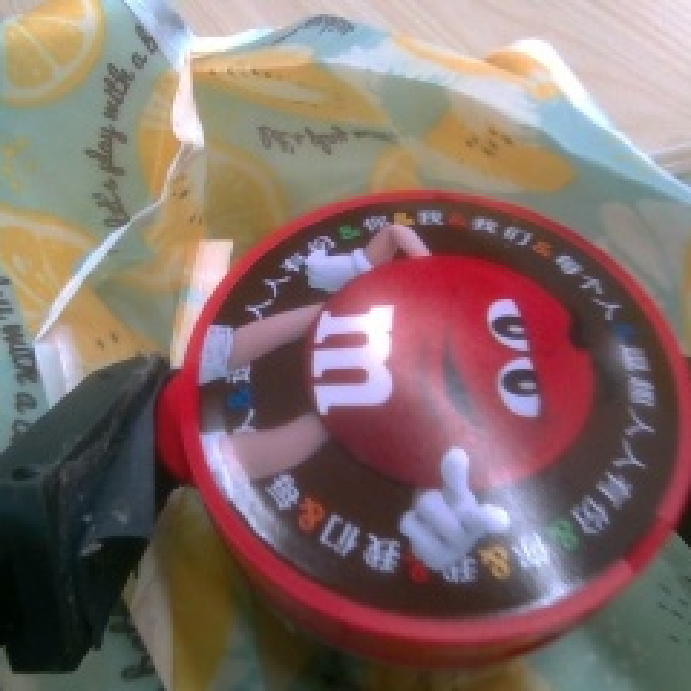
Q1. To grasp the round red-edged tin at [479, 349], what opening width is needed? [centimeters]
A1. ~5cm

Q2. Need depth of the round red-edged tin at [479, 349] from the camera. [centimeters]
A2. ~7cm

